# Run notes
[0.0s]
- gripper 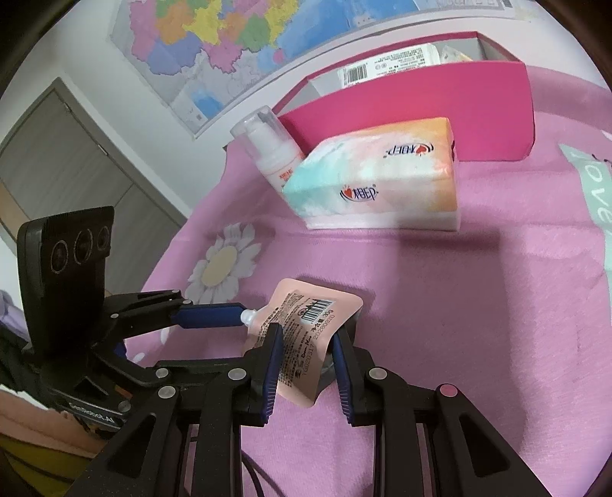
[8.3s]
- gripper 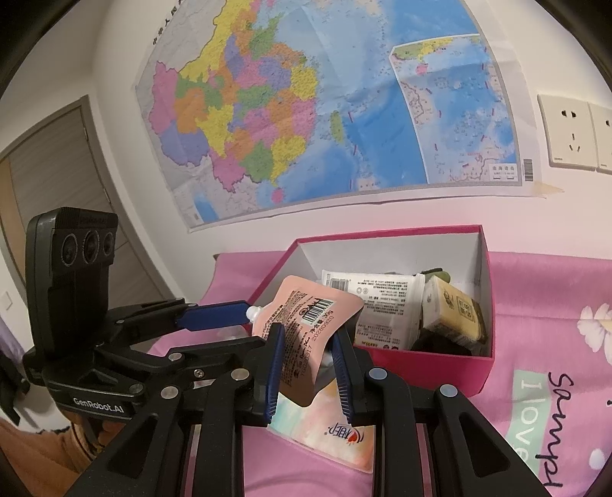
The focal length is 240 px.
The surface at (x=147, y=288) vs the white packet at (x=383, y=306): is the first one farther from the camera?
Yes
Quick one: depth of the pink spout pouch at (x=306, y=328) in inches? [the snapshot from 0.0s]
The distance from the camera to the pink spout pouch at (x=306, y=328) is 4.9 in.
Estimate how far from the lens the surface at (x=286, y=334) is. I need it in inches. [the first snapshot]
Looking through the camera, the surface at (x=286, y=334) is about 5.1 in away.
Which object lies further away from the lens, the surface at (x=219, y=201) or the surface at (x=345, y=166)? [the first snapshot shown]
Of the pair the surface at (x=219, y=201) and the surface at (x=345, y=166), the one farther out is the surface at (x=219, y=201).
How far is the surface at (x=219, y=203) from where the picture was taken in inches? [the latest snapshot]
Measured from the camera, the surface at (x=219, y=203) is 21.9 in away.
